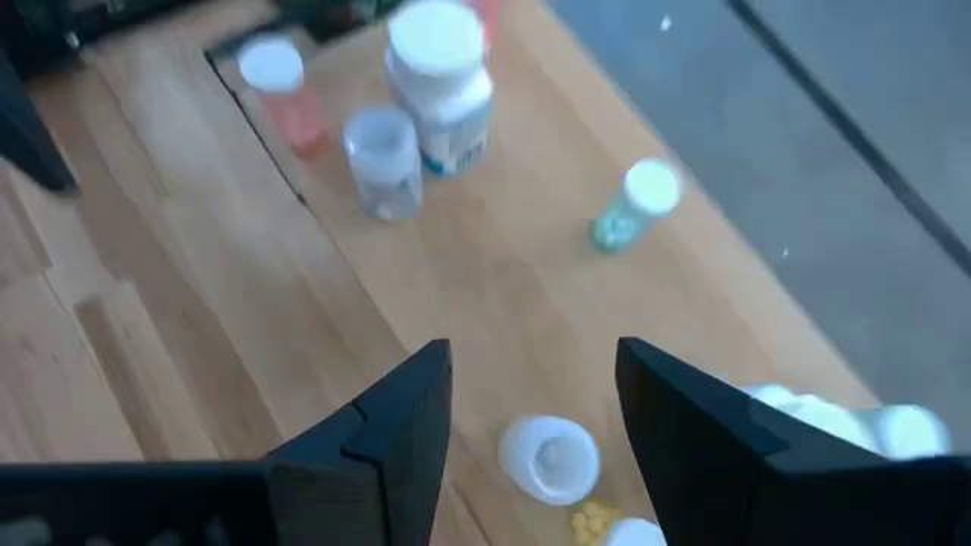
Is the gripper's left side, from the camera's view, the side facing the green vial at [633, 205]?
no
Scanning sideways across the image, starting from which edge, right or left, would the pink vial at [282, 88] turn up later?
right
Suppose the pink vial at [282, 88] gets towed away from the green vial at [633, 205]. Which side of the pink vial at [282, 88] is at the front, left or right?
left
